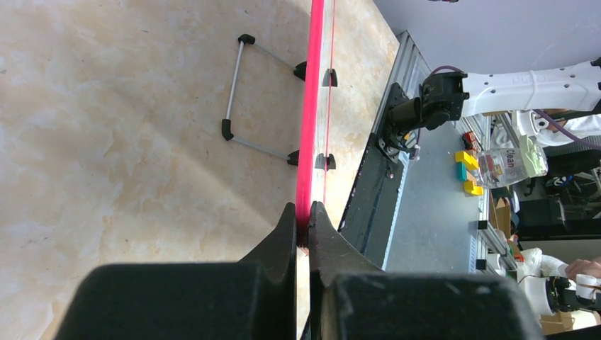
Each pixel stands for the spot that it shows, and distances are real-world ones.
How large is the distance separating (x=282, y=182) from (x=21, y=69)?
28.1 cm

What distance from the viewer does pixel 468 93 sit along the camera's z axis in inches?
20.48

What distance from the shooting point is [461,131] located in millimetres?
957

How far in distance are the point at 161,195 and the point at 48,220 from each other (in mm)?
90

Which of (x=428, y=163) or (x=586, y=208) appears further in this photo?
(x=586, y=208)

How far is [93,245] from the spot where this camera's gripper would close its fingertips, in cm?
21.6

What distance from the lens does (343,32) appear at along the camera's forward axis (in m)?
0.60

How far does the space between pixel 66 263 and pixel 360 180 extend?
16.49 inches

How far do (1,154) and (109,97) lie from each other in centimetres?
9.3

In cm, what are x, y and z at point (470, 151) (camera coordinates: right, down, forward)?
(51.0, -5.7, 94.3)

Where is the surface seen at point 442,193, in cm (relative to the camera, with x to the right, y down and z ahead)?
(34.4, 5.7, 76.8)

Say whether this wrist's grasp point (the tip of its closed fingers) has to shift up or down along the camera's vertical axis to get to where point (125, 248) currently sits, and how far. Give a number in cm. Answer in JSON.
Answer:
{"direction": "down", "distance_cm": 5.1}

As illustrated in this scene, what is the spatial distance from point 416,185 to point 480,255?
1.260ft

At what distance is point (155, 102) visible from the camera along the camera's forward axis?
1.044ft

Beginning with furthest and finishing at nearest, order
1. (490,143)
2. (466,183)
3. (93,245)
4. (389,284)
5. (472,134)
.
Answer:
(490,143)
(472,134)
(466,183)
(93,245)
(389,284)

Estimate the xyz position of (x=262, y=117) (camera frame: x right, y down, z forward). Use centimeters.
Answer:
(-5.9, -7.2, 41.5)

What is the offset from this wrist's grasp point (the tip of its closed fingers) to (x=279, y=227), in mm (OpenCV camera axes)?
(-9, 1, -40)

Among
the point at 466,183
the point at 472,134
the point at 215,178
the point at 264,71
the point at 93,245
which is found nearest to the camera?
the point at 93,245

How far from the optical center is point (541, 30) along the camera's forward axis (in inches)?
27.99

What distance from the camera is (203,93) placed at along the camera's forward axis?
0.36 meters

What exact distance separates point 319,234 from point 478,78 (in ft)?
1.81

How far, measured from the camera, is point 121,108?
0.29 meters

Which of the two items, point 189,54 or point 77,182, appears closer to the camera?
point 77,182

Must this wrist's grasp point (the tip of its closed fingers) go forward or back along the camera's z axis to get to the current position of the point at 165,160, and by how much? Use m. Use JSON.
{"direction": "forward", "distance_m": 0.165}

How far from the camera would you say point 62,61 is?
0.27 meters

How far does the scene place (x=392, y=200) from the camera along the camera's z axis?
59.6 cm

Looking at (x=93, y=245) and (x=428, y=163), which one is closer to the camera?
(x=93, y=245)
